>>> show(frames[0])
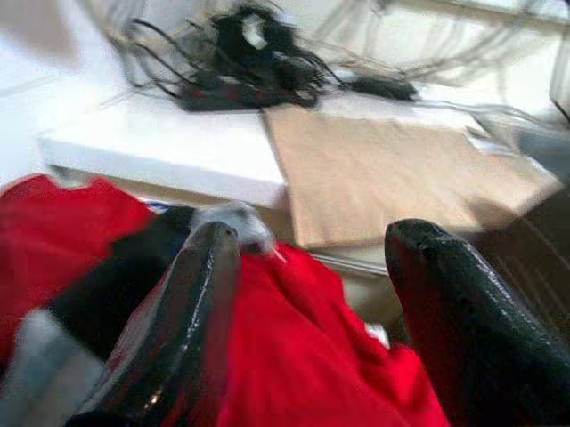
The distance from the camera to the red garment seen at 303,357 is 0.18 m.
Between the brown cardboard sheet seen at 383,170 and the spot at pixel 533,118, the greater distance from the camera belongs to the spot at pixel 533,118.
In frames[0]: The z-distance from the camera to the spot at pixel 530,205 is 0.34 m.
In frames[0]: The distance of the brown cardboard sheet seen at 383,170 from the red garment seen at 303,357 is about 0.36 m.
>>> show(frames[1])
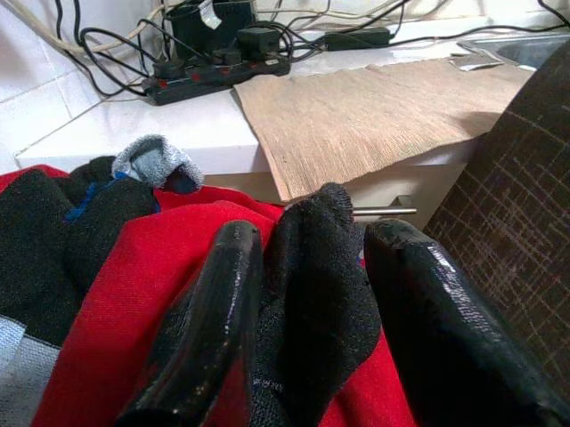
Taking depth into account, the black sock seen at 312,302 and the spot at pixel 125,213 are 0.08 m apart.
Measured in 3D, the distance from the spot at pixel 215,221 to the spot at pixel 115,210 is 0.04 m.
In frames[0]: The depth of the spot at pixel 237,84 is 0.59 m.
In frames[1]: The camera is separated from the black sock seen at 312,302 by 0.10 m.
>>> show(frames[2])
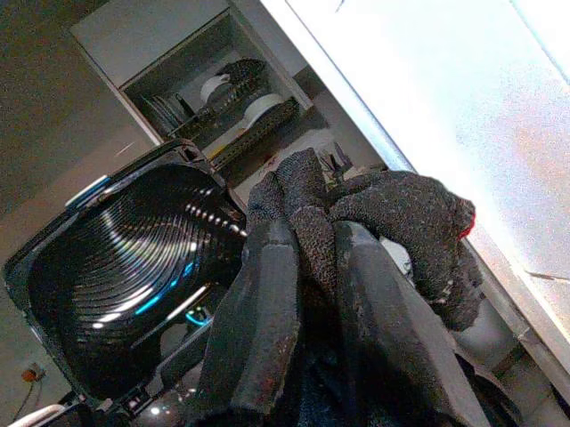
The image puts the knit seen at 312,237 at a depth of 0.09 m.
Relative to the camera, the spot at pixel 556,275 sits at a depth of 0.27 m.
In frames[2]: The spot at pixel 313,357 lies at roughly 0.08 m from the camera.
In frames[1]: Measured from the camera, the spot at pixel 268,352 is 0.10 m away.
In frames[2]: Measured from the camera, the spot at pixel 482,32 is 0.19 m away.
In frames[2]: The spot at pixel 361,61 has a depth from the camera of 0.30 m.
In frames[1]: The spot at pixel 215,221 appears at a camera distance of 0.13 m.
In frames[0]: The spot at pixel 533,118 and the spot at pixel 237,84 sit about 0.62 m from each other.
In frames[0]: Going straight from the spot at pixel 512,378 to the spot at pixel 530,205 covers 0.35 m.
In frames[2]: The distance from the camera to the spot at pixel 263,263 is 0.07 m.
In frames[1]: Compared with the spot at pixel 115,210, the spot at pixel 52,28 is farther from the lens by 0.30 m.
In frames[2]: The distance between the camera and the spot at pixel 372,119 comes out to 0.32 m.
